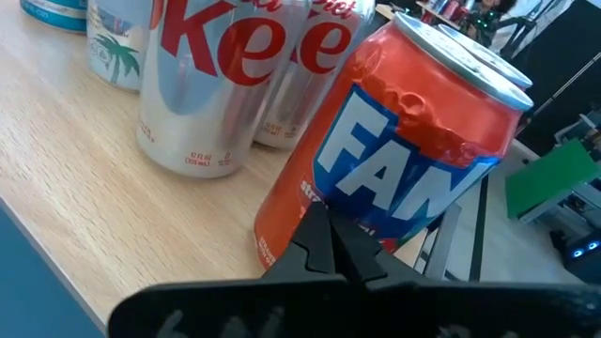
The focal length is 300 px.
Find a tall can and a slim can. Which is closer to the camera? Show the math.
Tall can: at (408, 136), depth: about 8.8 cm
Slim can: at (339, 19), depth: about 16.4 cm
Compare the depths: 8.8 < 16.4
Answer: tall can
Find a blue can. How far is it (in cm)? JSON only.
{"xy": [61, 13], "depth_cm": 20.8}
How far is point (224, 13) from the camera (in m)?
0.113
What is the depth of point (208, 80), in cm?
13.0
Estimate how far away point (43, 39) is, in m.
0.201
